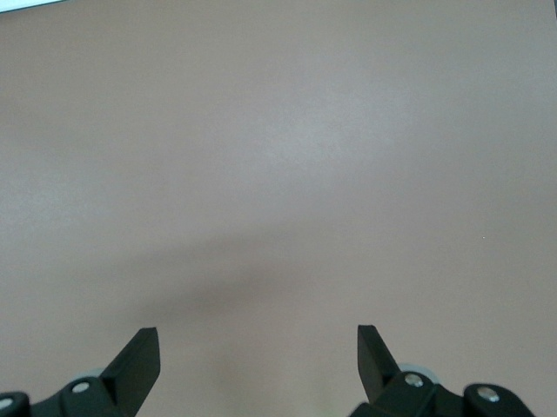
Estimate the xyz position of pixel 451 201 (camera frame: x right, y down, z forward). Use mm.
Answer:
(325, -15, 639)

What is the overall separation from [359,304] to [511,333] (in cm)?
31.4

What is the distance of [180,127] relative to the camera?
0.618m

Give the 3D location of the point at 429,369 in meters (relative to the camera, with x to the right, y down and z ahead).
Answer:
(0.298, 0.321, 0.670)

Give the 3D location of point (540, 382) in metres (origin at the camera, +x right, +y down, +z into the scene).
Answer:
(0.525, 0.350, 0.676)

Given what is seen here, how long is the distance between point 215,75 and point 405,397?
0.615 metres

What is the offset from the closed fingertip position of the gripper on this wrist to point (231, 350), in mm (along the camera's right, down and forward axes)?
(-87, 217, 494)

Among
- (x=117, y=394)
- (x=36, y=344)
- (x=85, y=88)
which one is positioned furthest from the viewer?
(x=36, y=344)

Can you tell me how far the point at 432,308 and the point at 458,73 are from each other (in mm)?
450

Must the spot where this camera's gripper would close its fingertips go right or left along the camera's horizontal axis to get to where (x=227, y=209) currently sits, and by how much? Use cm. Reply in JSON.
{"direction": "left", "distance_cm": 8.9}

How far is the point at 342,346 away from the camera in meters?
0.662

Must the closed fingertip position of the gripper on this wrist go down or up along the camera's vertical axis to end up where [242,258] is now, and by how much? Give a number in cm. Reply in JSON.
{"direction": "down", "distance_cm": 3.3}

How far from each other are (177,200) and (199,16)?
0.336m

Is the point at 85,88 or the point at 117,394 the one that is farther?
the point at 85,88

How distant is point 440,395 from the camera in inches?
3.99

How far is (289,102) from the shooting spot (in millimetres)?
618

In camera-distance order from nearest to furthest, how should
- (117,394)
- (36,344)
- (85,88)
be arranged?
(117,394)
(85,88)
(36,344)

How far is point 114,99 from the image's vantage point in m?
0.612

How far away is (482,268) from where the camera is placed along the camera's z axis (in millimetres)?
652

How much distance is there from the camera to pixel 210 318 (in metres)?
0.652

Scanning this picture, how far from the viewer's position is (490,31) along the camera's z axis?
61.0 cm

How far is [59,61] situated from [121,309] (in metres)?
0.474

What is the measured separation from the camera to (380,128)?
2.048 ft

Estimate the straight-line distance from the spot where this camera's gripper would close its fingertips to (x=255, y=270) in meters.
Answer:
0.486

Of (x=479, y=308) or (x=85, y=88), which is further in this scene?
(x=479, y=308)

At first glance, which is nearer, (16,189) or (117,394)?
(117,394)

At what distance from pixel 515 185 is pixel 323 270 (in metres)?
0.402
